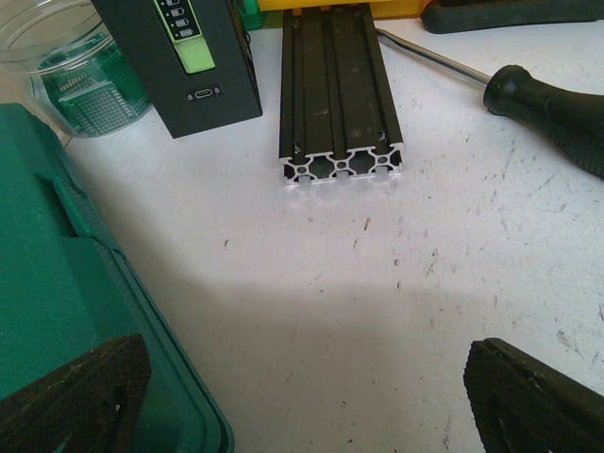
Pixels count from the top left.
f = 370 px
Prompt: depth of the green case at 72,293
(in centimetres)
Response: Seen from the camera, the green case at 72,293 lies at a depth of 12.5 cm.

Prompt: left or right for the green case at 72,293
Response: The green case at 72,293 is positioned to the gripper's left.

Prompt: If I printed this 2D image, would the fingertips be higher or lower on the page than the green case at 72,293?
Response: The fingertips are lower in the 2D image.

